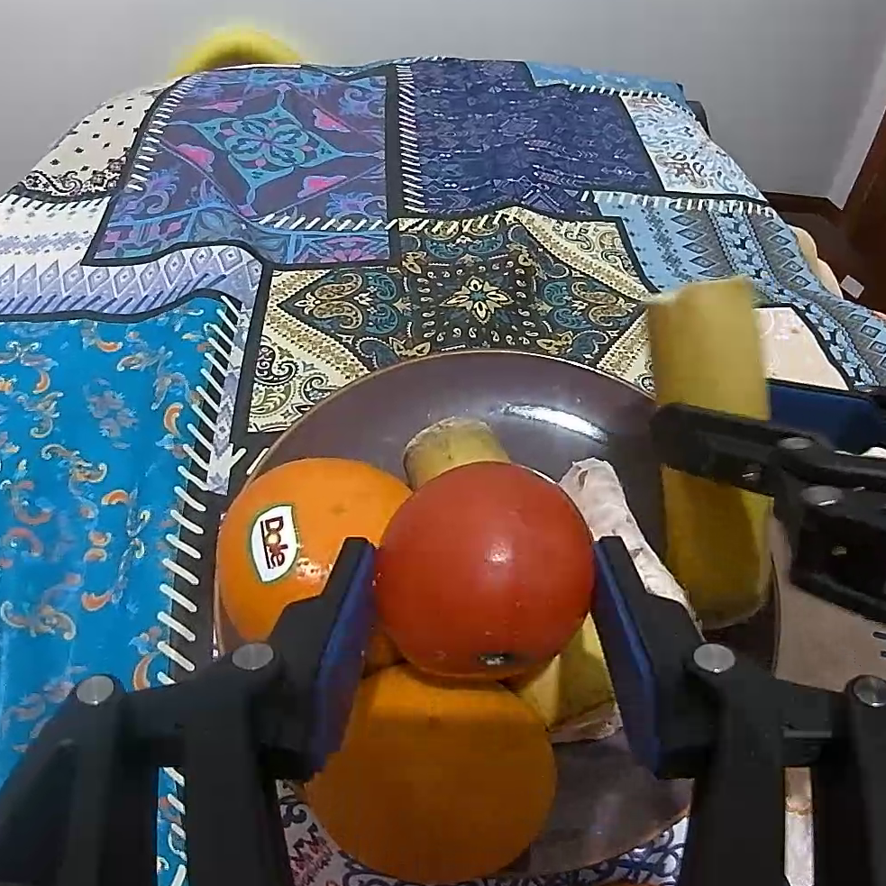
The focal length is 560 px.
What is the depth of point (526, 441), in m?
0.215
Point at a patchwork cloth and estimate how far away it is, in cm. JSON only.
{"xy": [34, 460], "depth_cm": 17.1}
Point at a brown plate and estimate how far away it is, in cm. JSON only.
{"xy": [532, 396], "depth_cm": 22.3}
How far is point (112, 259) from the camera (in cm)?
25.8
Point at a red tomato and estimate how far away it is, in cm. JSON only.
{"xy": [486, 567], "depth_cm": 9.6}
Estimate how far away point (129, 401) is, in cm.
21.2
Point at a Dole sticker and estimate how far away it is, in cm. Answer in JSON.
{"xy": [274, 543], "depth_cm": 12.7}
